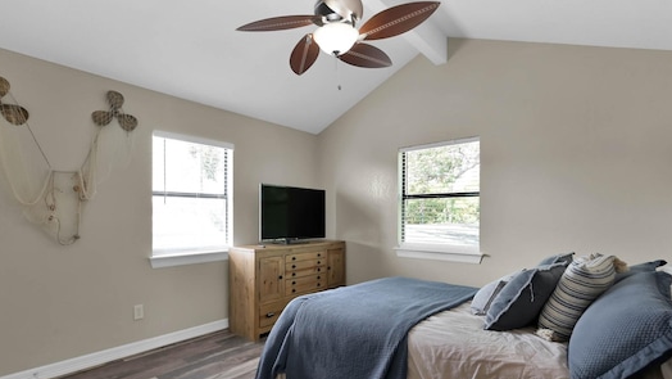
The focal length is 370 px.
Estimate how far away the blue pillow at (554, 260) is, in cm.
229.2
